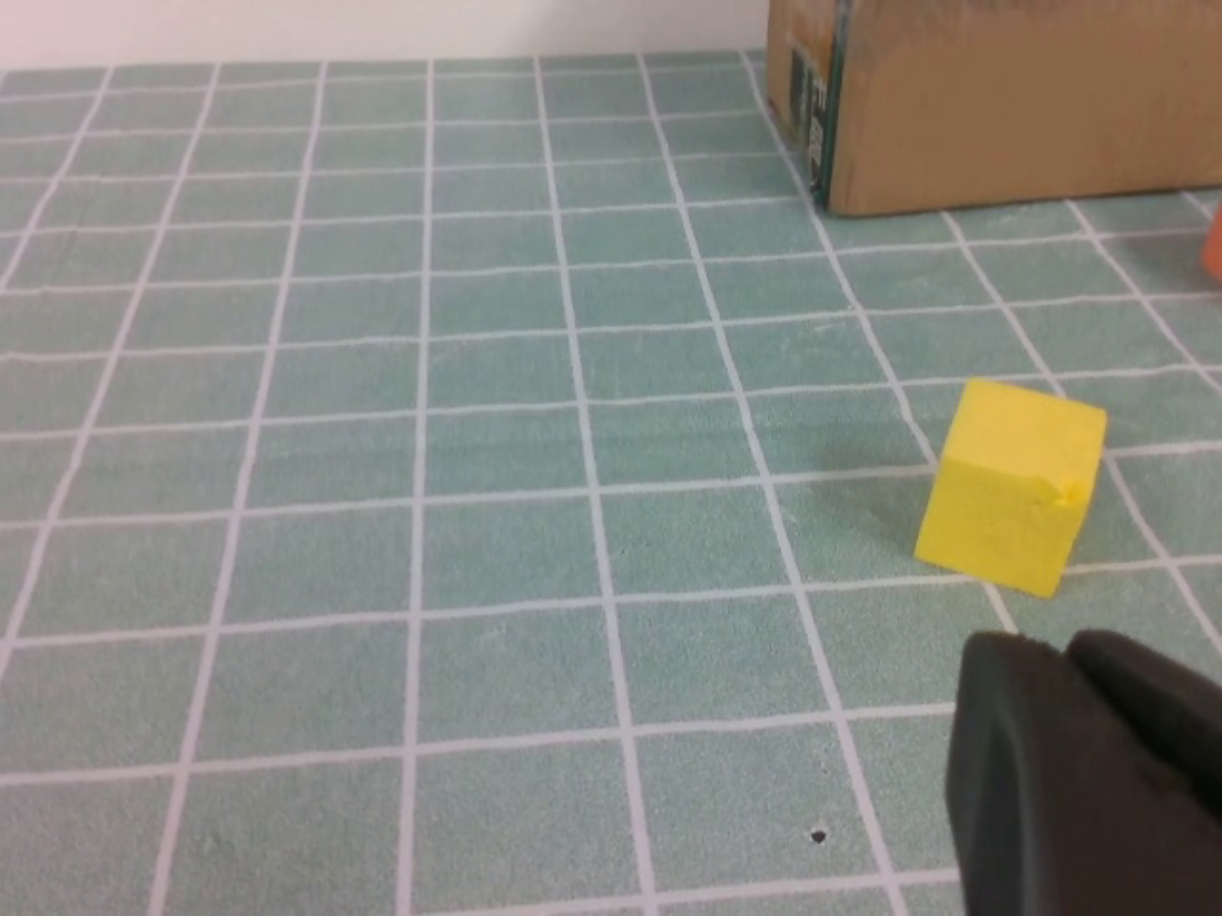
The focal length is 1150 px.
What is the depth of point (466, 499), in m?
0.322
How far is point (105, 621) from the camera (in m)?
0.290
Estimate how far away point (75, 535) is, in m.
0.313
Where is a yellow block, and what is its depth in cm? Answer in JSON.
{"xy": [1012, 504], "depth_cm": 27.8}
